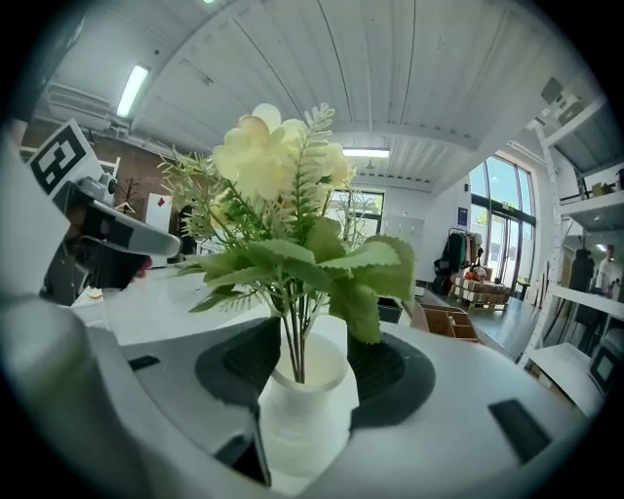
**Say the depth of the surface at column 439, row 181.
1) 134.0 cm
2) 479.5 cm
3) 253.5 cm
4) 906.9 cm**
3) 253.5 cm

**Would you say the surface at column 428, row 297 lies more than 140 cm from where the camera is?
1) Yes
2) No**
1) Yes

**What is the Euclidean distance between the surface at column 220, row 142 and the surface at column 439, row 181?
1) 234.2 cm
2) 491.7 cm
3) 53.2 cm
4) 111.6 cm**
2) 491.7 cm

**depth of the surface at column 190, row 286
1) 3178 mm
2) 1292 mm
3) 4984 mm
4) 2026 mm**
4) 2026 mm

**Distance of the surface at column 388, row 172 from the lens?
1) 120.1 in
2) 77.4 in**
1) 120.1 in

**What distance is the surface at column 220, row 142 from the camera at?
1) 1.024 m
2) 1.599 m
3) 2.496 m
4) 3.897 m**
3) 2.496 m

